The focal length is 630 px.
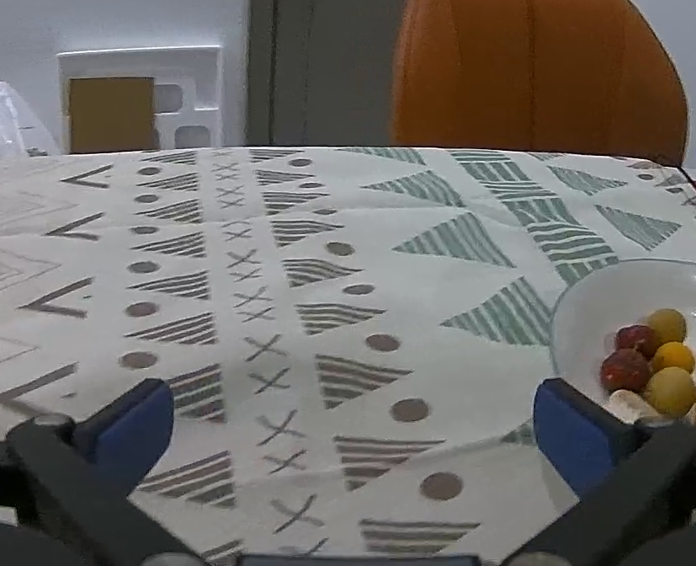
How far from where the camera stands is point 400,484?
10.07 inches

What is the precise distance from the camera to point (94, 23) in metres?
1.485

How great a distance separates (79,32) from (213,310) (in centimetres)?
149.0

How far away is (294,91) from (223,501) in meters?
1.581

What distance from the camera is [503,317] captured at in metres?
0.354

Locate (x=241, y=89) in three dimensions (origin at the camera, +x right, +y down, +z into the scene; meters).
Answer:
(-0.298, -0.531, 1.659)

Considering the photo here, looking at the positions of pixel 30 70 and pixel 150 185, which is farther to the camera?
pixel 30 70

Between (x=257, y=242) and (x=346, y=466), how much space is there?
185 millimetres

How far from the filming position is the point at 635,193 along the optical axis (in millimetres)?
511

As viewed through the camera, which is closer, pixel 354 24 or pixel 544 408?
pixel 544 408

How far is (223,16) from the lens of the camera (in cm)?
154.4

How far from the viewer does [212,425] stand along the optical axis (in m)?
0.275

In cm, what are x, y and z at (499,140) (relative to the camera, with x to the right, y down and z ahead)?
(20.2, -18.8, 80.1)

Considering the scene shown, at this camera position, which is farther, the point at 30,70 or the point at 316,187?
the point at 30,70

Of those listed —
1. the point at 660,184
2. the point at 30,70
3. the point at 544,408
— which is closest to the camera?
the point at 544,408

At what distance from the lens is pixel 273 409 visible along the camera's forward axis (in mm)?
284

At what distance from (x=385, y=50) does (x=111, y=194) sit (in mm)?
1383

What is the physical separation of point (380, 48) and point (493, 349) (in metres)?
1.502

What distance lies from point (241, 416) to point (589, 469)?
0.193m

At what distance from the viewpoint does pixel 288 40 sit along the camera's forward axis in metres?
1.612

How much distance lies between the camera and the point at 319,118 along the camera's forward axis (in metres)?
1.746

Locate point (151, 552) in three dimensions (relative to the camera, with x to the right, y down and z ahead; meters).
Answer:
(-0.022, 0.031, 0.064)

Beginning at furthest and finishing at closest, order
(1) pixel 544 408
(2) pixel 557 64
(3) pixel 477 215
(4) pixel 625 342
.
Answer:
(2) pixel 557 64
(3) pixel 477 215
(4) pixel 625 342
(1) pixel 544 408
